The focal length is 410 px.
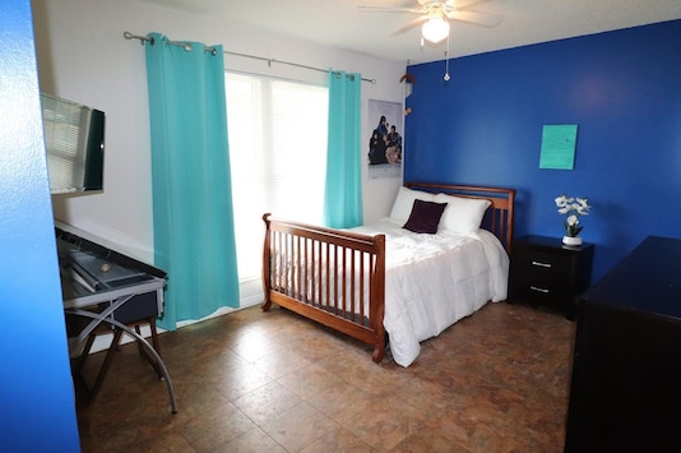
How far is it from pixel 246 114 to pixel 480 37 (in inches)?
79.0

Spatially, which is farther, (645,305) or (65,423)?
(645,305)

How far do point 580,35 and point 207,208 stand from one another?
3264mm

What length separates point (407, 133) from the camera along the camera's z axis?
4.63 metres

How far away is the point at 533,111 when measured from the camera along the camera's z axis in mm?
3621

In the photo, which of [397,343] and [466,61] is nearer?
[397,343]

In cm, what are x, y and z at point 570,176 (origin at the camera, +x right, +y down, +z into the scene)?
(200, -43, 346)

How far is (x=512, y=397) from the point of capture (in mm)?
2203

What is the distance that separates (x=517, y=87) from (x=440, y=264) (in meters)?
1.91

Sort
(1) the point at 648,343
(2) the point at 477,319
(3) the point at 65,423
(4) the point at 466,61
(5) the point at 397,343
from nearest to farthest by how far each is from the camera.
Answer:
(3) the point at 65,423 < (1) the point at 648,343 < (5) the point at 397,343 < (2) the point at 477,319 < (4) the point at 466,61

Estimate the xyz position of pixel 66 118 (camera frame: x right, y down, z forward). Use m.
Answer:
(-1.18, -0.47, 1.86)

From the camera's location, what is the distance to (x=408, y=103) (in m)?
4.56

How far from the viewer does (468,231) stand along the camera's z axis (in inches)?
147

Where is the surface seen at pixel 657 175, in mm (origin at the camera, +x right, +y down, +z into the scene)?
(2411, -387, 2996)

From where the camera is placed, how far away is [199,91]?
2.95 meters

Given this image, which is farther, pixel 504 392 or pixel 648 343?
pixel 504 392

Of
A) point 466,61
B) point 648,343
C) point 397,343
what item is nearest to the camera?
point 648,343

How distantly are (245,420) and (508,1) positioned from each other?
9.41 feet

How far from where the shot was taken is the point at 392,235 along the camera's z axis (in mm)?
3714

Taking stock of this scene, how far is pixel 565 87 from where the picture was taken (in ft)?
11.2

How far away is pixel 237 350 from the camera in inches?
111

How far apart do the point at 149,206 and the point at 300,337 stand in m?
1.41

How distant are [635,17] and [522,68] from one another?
96 cm
